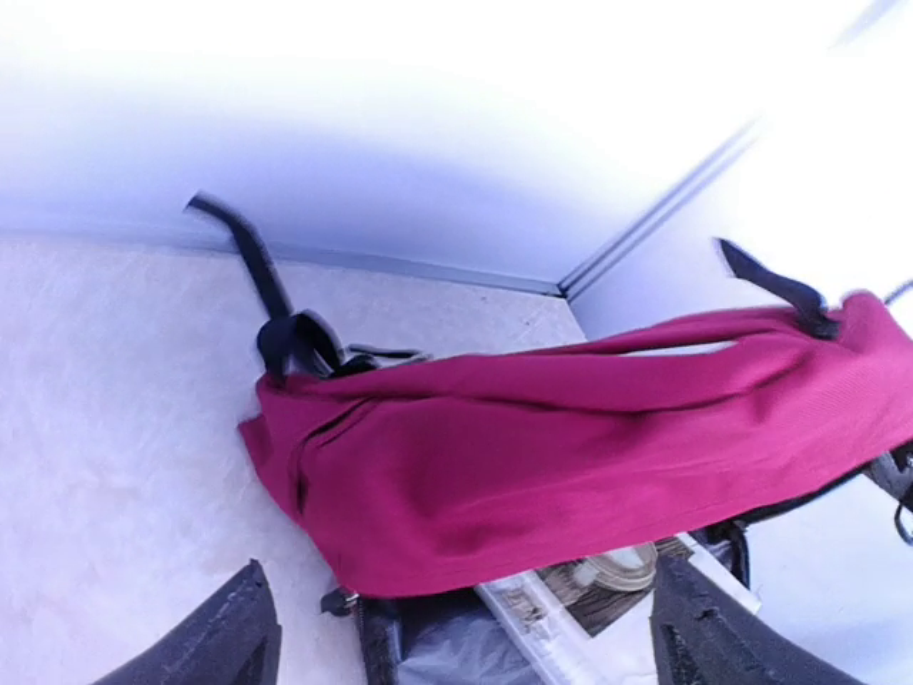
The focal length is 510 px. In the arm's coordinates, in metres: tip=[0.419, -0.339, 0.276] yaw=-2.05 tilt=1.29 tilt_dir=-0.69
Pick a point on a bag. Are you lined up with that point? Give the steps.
Bag: at (571, 457)
Where the gripper would land if it went straight down: (219, 663)
Offset right in the image: about 0.067 m
Offset up in the image: about 0.066 m
Image right, in the arm's axes = (cos(yaw), sin(yaw)) = (cos(-2.05), sin(-2.05)) = (-0.461, -0.887)
Image up, in the arm's axes = (-sin(yaw), cos(yaw)) = (0.887, -0.461)
Move = offset right * image right + offset up * image up = 0.067 * (-0.461, -0.887) + 0.066 * (0.887, -0.461) = (0.028, -0.090) m
Target = tip + move = (0.419, -0.339) + (0.028, -0.090) = (0.447, -0.429) m
Length of the move = sqrt(0.028^2 + (-0.090)^2) = 0.094 m
Lined up (within 0.02 m)? 0.094 >= 0.02, so no
